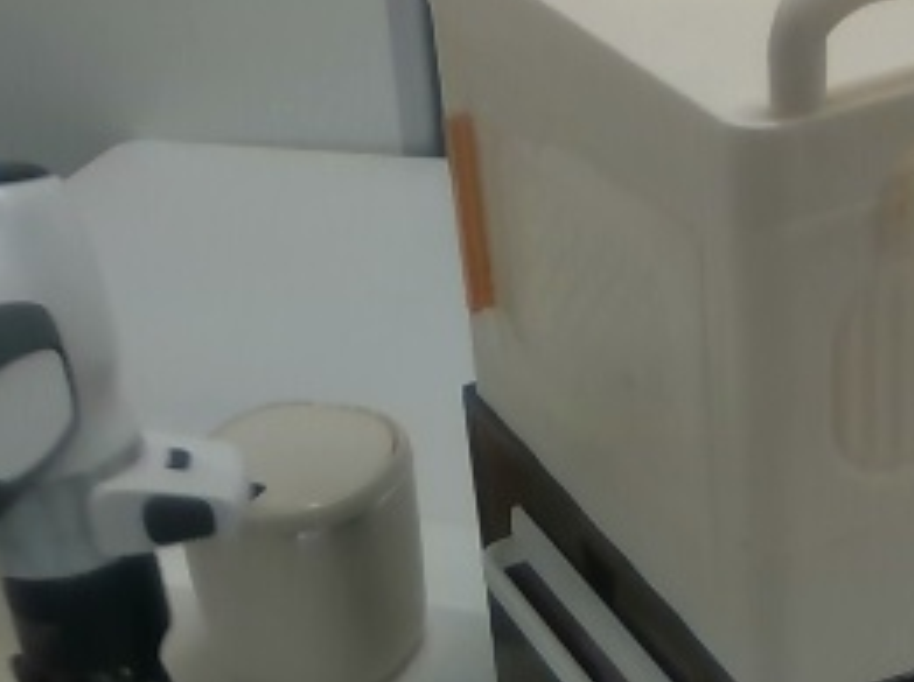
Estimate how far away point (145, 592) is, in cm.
98.9
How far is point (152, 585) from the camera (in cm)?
99.4
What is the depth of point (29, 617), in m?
0.982
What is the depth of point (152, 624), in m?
0.996
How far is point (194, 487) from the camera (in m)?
0.949
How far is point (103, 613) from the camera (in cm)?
97.6
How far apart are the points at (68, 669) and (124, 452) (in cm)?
10.8
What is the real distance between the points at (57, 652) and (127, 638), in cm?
3.3
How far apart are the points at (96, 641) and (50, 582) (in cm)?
3.6
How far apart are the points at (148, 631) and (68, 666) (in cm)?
4.1
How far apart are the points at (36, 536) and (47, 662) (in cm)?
7.1
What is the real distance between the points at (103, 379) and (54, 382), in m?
0.057
